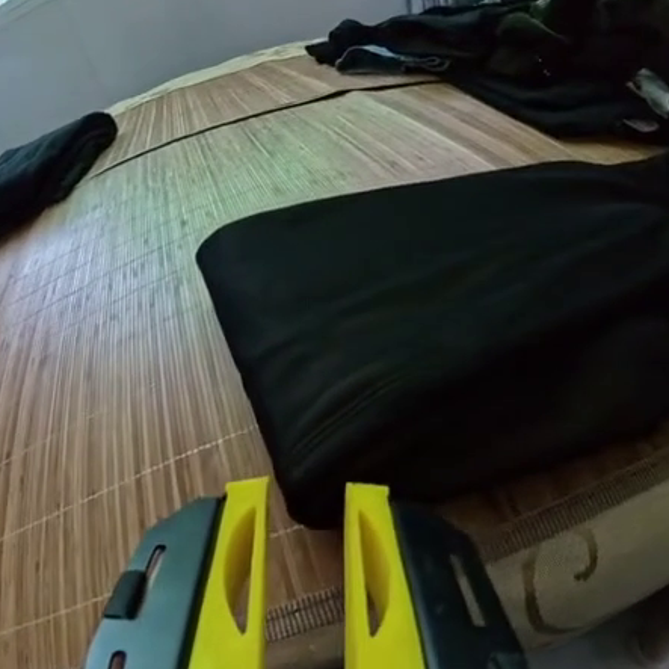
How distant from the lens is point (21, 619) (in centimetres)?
31.0

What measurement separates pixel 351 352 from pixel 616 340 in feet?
0.868

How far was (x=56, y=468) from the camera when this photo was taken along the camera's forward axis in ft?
1.492

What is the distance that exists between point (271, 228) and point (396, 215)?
162mm

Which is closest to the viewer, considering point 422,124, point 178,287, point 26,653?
point 26,653

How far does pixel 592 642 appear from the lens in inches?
37.27

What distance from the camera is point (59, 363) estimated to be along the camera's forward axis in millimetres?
613

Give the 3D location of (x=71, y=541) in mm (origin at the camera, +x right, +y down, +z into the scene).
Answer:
(-298, 208, 375)

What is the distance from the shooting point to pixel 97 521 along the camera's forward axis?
388 mm

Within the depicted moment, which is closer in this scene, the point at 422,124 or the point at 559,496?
the point at 559,496

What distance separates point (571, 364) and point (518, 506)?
0.142 meters

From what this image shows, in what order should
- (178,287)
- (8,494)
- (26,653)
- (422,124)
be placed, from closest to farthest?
(26,653)
(8,494)
(178,287)
(422,124)

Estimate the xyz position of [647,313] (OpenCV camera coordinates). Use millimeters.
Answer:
(332, -51, 401)

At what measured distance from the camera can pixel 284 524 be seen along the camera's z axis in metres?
0.350

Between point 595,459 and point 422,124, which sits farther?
point 422,124

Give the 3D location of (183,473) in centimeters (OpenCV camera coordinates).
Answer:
(-16.3, 14.1, 41.7)

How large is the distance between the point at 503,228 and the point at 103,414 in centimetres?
56.1

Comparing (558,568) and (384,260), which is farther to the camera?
(384,260)

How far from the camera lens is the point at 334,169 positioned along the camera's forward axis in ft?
2.956

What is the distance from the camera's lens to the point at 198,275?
0.687m

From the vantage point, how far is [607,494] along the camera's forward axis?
0.339 m

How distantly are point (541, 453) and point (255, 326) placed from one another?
0.984 feet

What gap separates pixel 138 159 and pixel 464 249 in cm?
122.2
